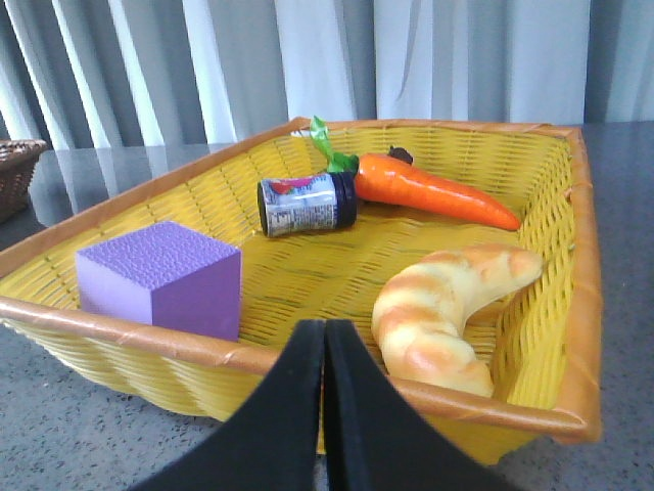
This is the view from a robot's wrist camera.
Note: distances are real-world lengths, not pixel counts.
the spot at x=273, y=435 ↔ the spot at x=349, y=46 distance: 27.5 inches
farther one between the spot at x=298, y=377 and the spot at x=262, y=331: the spot at x=262, y=331
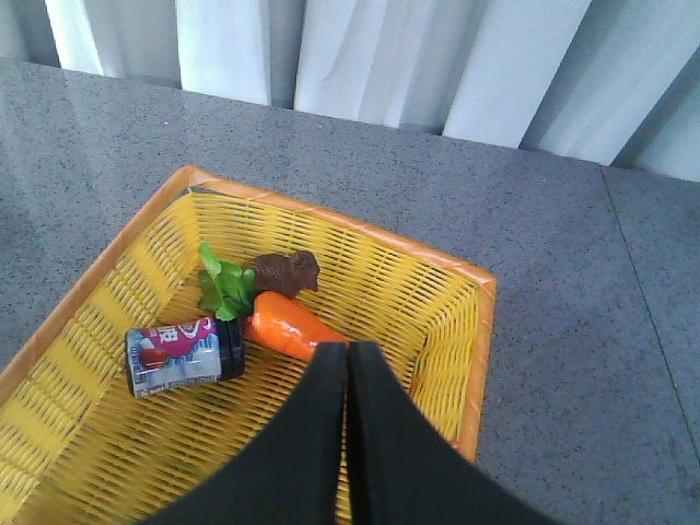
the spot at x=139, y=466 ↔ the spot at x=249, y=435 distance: 3.0 inches
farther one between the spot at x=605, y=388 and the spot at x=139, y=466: the spot at x=605, y=388
